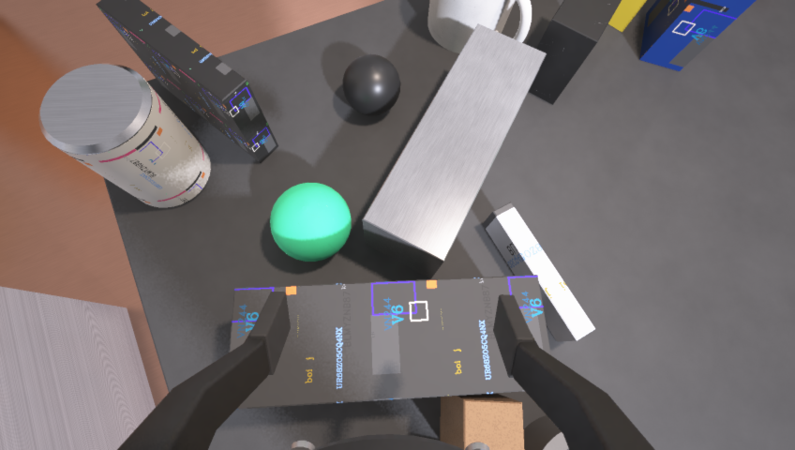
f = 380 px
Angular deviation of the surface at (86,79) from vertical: 90 degrees
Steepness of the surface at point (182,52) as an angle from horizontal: 0 degrees
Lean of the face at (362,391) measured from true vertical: 90 degrees
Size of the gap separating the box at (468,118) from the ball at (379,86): 40 mm
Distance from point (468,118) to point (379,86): 91 mm
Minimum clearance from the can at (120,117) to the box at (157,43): 23 mm
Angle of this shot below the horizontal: 72 degrees
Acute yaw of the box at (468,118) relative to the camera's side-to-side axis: 62 degrees
